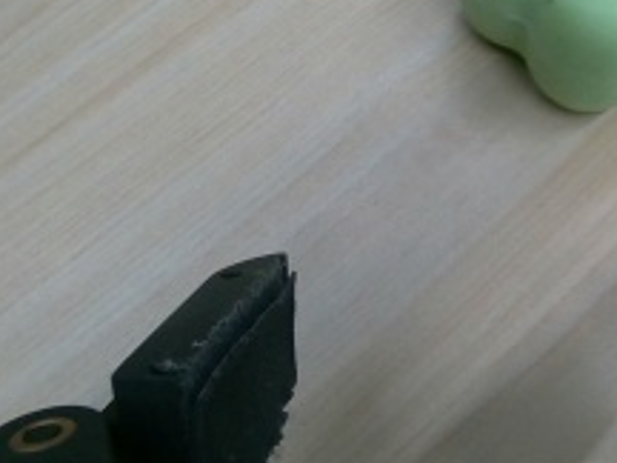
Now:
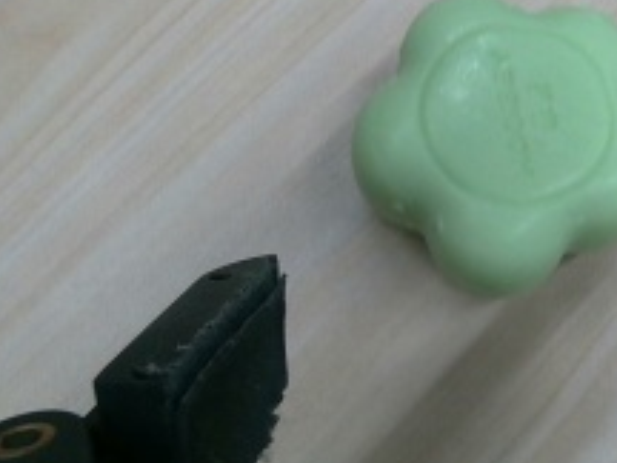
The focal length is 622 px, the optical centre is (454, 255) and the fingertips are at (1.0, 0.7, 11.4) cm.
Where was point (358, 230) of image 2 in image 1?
[450, 50]
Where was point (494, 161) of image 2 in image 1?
out of view
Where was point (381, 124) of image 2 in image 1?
out of view
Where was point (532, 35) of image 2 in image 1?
out of view
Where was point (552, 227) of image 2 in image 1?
out of view
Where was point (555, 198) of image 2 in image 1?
out of view
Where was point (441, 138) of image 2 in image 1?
out of view
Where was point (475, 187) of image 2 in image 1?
out of view
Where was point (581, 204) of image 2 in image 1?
out of view
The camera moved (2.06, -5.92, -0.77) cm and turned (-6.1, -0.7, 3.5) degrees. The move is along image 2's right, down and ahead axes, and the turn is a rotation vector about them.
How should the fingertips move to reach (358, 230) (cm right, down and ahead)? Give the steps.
In image 1: (450, 50)
Lens distortion: small
Corrected for the turn = (450, 50) rotated by (6.1, 0.7, -3.5) degrees = (442, -26)
Shift in y = -26 − 230 = -256 px
Pixels from centre = -26 − 255 = -281 px
Depth = (focal length × move down − pixels from centre × move ahead) / shift = (622 × (-5.92) − (-281) × (-0.77)) / (-256) = (-3682.24 − 216.37) / (-256) = -3898.61 / (-256) = 15.2 cm
Right of the camera = (x − centre x) × depth / focal length = (358 − 454) × 15.2 / 622 = -2.3 cm
Down from the camera = (y − centre y) × depth / focal length = (230 − 255) × 15.2 / 622 = -0.6 cm
Offset = (right, down, depth) − fingertips = (-2.3, -0.6, 15.2) − (1.0, 0.7, 11.4) = (-3.3, -1.3, 3.8) cm
Between the fingers? no
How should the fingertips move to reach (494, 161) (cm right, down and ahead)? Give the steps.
In image 1: out of view, so can't triangulate
Depth ≈ 12.0 cm
Right of the camera = (x − centre x) × depth / focal length = (494 − 454) × 12.0 / 622 = 0.8 cm
Down from the camera = (y − centre y) × depth / focal length = (161 − 255) × 12.0 / 622 = -1.8 cm
Offset = (right, down, depth) − fingertips = (0.8, -1.8, 12.0) − (1.0, 0.7, 11.4) = (-0.2, -2.5, 0.6) cm
Between the fingers? no
